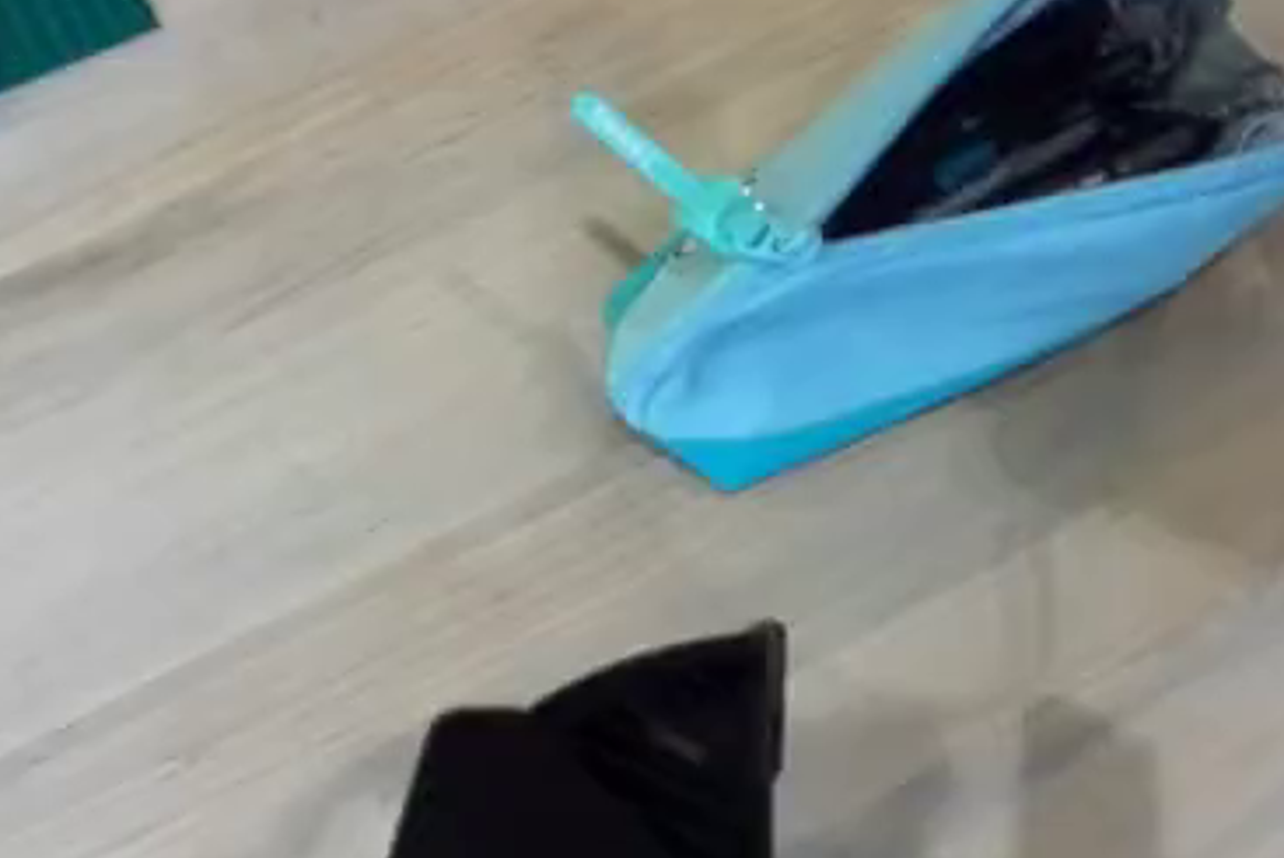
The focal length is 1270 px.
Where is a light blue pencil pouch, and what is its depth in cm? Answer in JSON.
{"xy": [928, 246], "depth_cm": 33.4}
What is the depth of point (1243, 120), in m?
0.409
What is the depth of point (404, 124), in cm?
42.1
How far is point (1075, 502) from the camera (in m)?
0.425
